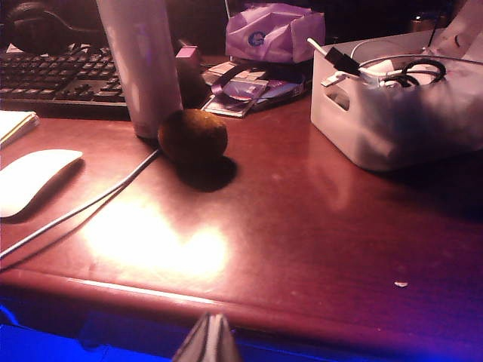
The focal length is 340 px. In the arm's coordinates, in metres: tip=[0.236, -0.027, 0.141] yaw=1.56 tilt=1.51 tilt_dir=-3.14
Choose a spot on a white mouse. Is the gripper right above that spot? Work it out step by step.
White mouse: at (30, 177)
Where the gripper would land: below the picture
Gap right in the picture ≈ -0.212 m
Gap up in the picture ≈ 0.221 m
Picture right, in the arm's axes = (cos(yaw), sin(yaw)) = (cos(1.56), sin(1.56)) = (0.011, 1.000)
Picture up, in the arm's axes = (-sin(yaw), cos(yaw)) = (-1.000, 0.011)
Move = gap right × picture right + gap up × picture up = -0.212 × (0.011, 1.000) + 0.221 × (-1.000, 0.011) = (-0.223, -0.210) m
Target = tip + move = (0.236, -0.027) + (-0.223, -0.210) = (0.013, -0.237) m
Distance to move = √((-0.223)² + (-0.210)²) = 0.306 m
Lined up (within 0.02 m)? 0.306 ≥ 0.02, so no
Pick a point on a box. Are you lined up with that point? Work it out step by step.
Box: at (392, 128)
Where the gripper would land: below the picture
Gap right in the picture ≈ 0.130 m
Gap up in the picture ≈ 0.225 m
Picture right, in the arm's axes = (cos(yaw), sin(yaw)) = (cos(1.56), sin(1.56)) = (0.011, 1.000)
Picture up, in the arm's axes = (-sin(yaw), cos(yaw)) = (-1.000, 0.011)
Move = gap right × picture right + gap up × picture up = 0.130 × (0.011, 1.000) + 0.225 × (-1.000, 0.011) = (-0.224, 0.132) m
Target = tip + move = (0.236, -0.027) + (-0.224, 0.132) = (0.012, 0.105) m
Distance to move = √((-0.224)² + 0.132²) = 0.260 m
Lined up (within 0.02 m)? 0.260 ≥ 0.02, so no
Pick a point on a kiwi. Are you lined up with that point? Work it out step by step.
Kiwi: at (193, 136)
Where the gripper would land: below the picture
Gap right in the picture ≈ -0.053 m
Gap up in the picture ≈ 0.242 m
Picture right, in the arm's axes = (cos(yaw), sin(yaw)) = (cos(1.56), sin(1.56)) = (0.011, 1.000)
Picture up, in the arm's axes = (-sin(yaw), cos(yaw)) = (-1.000, 0.011)
Move = gap right × picture right + gap up × picture up = -0.053 × (0.011, 1.000) + 0.242 × (-1.000, 0.011) = (-0.243, -0.050) m
Target = tip + move = (0.236, -0.027) + (-0.243, -0.050) = (-0.007, -0.077) m
Distance to move = √((-0.243)² + (-0.050)²) = 0.248 m
Lined up (within 0.02 m)? 0.248 ≥ 0.02, so no
